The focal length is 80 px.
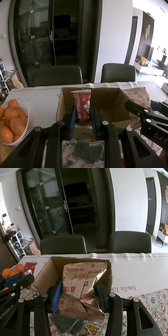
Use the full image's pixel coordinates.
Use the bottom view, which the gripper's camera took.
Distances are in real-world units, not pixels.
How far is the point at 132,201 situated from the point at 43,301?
4.659 feet

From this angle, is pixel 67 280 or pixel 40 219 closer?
pixel 67 280

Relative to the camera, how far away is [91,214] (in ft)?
8.840

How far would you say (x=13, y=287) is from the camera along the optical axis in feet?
0.255

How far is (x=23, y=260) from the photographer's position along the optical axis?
0.599m

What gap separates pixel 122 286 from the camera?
0.332m

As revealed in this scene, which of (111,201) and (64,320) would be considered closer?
(64,320)

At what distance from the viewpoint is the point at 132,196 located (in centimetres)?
86.9

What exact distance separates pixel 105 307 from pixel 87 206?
2.924 metres

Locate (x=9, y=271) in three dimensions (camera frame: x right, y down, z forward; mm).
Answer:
(-480, 118, 360)

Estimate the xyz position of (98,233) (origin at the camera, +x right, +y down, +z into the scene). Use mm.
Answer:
(286, -364, 1598)

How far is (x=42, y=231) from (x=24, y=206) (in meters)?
0.670

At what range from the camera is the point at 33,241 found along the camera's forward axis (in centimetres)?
150.1

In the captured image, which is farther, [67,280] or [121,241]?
[121,241]

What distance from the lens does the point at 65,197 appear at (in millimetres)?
1119

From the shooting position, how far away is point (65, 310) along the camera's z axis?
0.294 feet

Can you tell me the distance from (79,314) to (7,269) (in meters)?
0.563
